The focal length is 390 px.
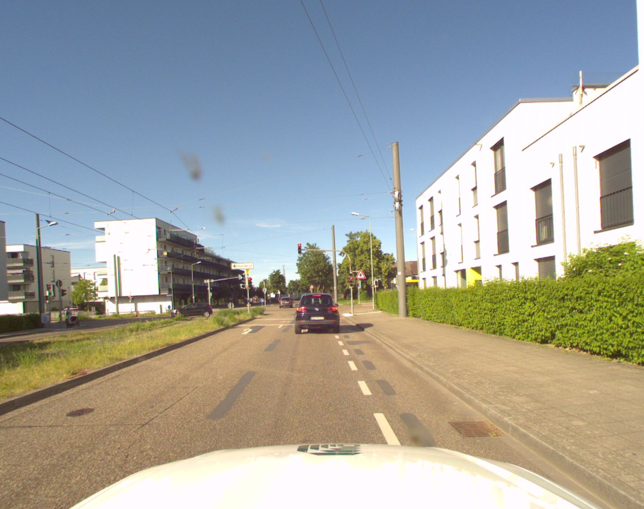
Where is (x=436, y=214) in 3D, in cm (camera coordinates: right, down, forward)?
(810, -272, 2767)

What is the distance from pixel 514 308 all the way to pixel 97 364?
1018 centimetres

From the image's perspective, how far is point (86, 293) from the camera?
69.0m

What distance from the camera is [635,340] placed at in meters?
6.26

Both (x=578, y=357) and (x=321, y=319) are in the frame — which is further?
(x=321, y=319)

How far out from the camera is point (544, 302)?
8.80m

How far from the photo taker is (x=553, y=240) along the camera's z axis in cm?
1446

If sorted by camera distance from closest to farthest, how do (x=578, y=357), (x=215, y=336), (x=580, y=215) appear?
(x=578, y=357) < (x=580, y=215) < (x=215, y=336)

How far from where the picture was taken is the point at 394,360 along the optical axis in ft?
28.4

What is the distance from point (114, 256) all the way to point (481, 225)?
64.7 meters

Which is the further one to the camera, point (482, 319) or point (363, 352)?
point (482, 319)

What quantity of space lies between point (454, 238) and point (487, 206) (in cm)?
472

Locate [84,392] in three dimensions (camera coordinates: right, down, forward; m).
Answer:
(-3.83, 2.21, 6.06)

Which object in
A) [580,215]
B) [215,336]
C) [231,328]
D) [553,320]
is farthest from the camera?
[231,328]

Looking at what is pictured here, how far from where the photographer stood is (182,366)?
8.28 meters

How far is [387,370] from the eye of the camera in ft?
25.0

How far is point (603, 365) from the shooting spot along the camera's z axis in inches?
250

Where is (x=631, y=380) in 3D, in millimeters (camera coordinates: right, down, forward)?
(4420, 1773, 5341)

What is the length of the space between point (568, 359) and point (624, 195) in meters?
7.07

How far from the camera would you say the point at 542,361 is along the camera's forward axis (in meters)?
7.00

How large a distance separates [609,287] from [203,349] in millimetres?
9833

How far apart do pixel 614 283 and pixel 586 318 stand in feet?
3.64

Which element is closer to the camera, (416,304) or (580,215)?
(580,215)
